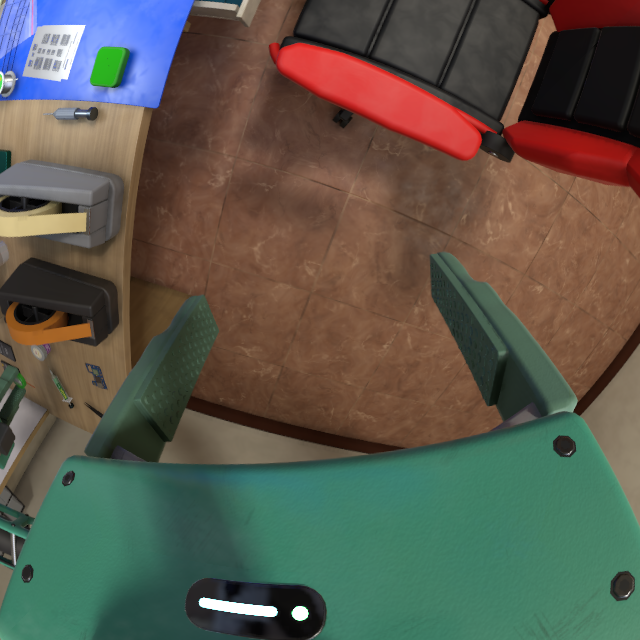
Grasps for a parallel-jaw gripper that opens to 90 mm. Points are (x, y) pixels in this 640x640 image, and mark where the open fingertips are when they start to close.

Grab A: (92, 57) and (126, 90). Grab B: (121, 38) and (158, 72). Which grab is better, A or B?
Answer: A

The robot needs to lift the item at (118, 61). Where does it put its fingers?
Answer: [[105, 91], [116, 42]]

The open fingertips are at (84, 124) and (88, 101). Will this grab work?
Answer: Yes

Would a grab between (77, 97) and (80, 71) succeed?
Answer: No

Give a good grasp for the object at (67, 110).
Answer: [[74, 126], [77, 100]]

